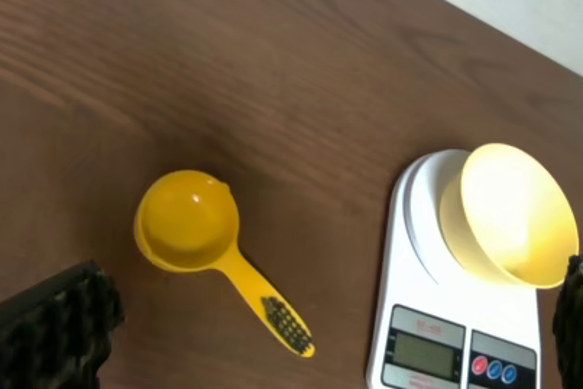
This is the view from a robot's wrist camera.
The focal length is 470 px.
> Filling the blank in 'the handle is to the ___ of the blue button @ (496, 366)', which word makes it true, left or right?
left
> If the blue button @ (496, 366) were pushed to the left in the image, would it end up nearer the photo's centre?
yes
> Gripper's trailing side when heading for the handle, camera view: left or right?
right
